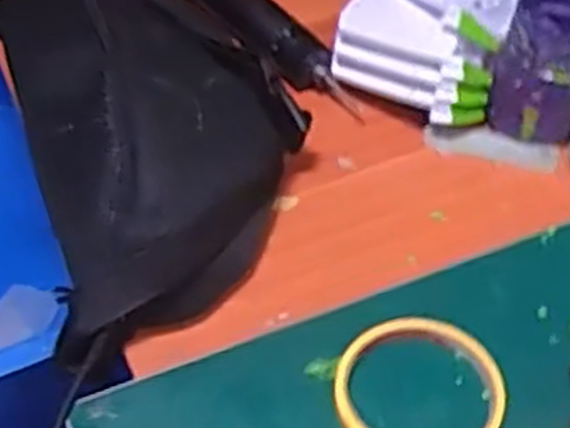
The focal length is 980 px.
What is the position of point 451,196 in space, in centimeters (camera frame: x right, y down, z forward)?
(10.6, -1.1, 62.2)

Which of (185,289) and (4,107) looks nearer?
(185,289)

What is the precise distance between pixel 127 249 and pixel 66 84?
0.124 meters

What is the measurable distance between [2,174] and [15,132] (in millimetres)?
51

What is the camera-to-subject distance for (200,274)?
0.555 meters

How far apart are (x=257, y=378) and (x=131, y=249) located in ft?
0.318

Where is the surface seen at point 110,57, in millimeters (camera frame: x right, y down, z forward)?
(-103, -92, 586)

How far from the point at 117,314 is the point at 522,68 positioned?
0.287 m

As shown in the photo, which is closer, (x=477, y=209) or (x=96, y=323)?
(x=96, y=323)

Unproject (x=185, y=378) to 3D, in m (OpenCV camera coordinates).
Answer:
(-0.054, 0.089, 0.526)

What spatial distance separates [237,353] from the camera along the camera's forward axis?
534mm

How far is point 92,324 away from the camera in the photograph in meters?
0.527

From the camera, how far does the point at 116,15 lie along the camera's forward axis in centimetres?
59.5

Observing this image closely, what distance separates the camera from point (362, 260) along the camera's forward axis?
0.595 meters

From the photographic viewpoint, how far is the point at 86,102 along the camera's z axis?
0.578m

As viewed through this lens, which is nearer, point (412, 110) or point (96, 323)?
point (96, 323)

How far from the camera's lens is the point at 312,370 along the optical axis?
0.525 metres

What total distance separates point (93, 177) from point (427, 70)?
0.218 metres

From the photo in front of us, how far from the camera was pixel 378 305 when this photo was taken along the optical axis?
0.556 meters

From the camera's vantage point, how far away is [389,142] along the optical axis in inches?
25.85

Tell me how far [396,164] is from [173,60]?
0.516 ft

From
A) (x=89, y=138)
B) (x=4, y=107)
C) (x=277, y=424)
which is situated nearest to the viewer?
(x=277, y=424)

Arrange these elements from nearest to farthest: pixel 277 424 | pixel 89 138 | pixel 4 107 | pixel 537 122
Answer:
pixel 277 424 → pixel 89 138 → pixel 537 122 → pixel 4 107
